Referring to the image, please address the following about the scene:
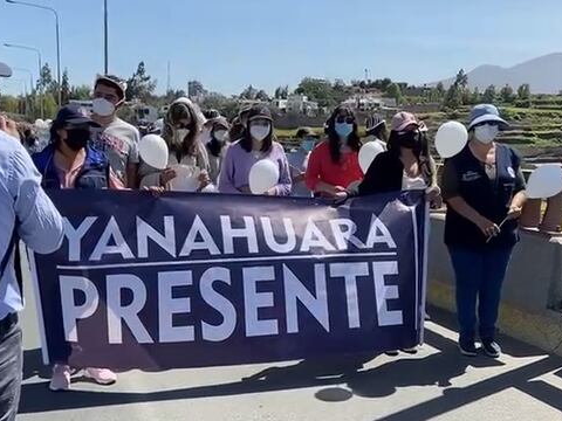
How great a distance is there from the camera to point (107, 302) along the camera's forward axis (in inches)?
170

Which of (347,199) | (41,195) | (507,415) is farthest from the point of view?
(347,199)

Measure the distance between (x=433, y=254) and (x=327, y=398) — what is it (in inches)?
114

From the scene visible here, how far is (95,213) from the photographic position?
4.40 metres

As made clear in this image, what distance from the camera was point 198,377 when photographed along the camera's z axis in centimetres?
480

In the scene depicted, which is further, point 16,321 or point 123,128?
point 123,128

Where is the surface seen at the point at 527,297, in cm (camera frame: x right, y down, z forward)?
(198, 70, 573)

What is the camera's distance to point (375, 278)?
491 centimetres

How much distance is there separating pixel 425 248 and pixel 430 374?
0.89m

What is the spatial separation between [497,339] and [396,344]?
1.22 metres

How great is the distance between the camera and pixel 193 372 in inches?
193

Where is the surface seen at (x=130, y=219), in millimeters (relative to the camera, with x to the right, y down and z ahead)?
(-966, 56, 4458)

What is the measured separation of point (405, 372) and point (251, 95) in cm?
6916

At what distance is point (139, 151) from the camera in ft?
16.5

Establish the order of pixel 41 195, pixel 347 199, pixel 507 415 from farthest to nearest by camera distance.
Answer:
pixel 347 199
pixel 507 415
pixel 41 195

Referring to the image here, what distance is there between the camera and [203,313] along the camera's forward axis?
4.49 metres

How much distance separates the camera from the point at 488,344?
5275mm

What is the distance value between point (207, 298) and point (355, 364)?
1297 mm

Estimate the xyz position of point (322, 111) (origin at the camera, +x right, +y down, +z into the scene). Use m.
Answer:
(4.07, -9.72, 69.06)

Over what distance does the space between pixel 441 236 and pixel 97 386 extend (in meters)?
3.71

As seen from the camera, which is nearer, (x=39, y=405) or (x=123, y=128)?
(x=39, y=405)

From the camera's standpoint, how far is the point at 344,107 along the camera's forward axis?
5.71 meters

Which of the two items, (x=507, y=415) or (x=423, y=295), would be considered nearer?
(x=507, y=415)
